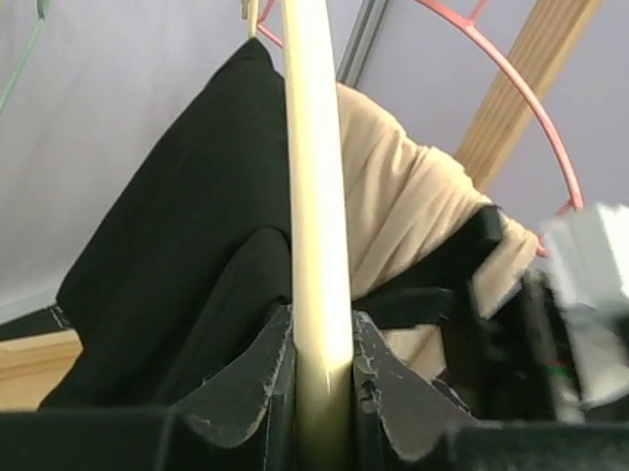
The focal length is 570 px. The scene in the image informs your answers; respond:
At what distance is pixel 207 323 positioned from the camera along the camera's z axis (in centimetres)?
23.4

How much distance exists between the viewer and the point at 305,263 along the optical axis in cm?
11.8

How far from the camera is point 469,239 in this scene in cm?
26.3

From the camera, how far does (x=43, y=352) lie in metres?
0.647

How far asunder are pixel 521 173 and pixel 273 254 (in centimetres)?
62.6

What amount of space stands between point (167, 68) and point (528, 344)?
553 millimetres

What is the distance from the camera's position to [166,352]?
9.90 inches

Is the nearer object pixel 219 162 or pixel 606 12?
pixel 219 162

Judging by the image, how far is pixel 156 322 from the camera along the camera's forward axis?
25.3 centimetres

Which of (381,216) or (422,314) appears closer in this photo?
(422,314)

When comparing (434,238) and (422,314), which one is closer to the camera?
(422,314)

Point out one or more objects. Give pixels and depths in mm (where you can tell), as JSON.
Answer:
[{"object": "cream hanger", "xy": [311, 118]}, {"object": "beige trousers", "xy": [401, 204], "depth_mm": 504}, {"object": "pink hanger", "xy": [462, 24]}]

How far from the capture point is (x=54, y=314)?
0.723 meters

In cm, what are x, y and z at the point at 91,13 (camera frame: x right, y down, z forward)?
(-21.4, -21.3, 56.1)

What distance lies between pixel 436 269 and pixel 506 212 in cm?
57.1

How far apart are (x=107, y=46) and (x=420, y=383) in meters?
0.594

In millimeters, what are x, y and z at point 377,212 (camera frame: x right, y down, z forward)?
(58, -21, 522)

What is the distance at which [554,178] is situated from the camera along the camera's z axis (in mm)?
746
